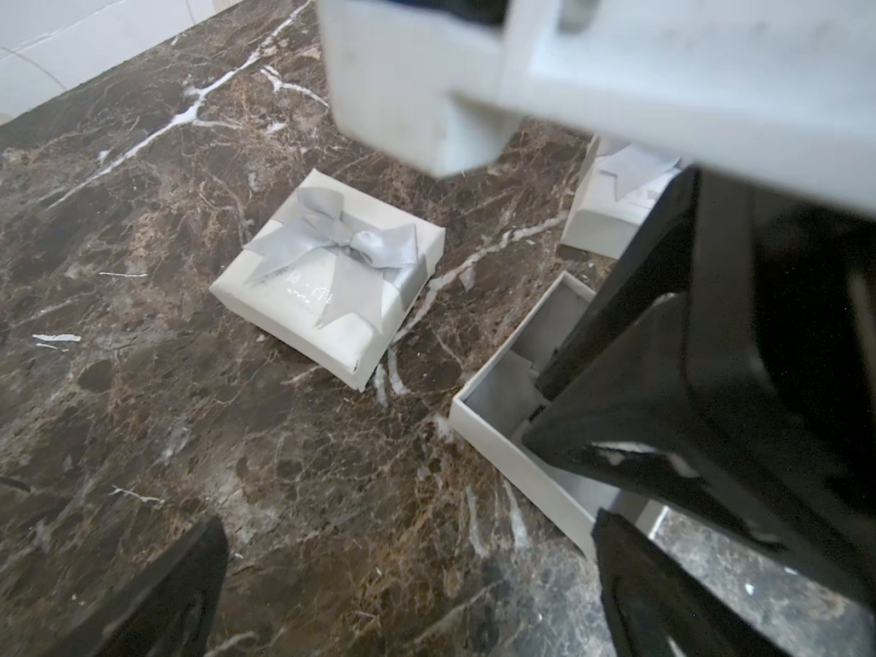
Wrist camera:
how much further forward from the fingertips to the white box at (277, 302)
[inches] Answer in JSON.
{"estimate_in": 2.9}
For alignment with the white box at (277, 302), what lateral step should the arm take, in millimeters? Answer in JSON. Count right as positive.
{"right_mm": -53}
